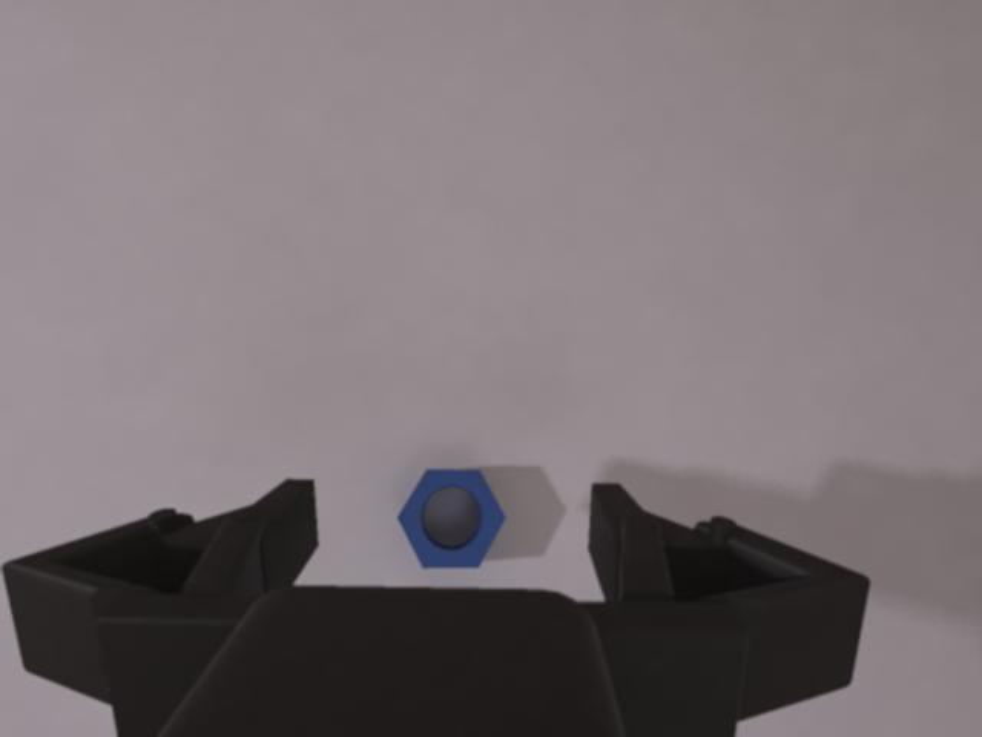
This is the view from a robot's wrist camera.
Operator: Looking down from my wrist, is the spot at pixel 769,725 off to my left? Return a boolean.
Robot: false
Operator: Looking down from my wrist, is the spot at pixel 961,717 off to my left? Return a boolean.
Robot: false
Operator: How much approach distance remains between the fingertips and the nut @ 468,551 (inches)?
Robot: About 1.5 in.
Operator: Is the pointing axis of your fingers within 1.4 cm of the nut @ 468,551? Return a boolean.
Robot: false
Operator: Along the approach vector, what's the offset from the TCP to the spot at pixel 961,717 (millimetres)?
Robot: Around 43 mm to go.
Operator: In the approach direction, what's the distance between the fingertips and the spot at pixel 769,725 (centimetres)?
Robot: Estimated 3.7 cm.
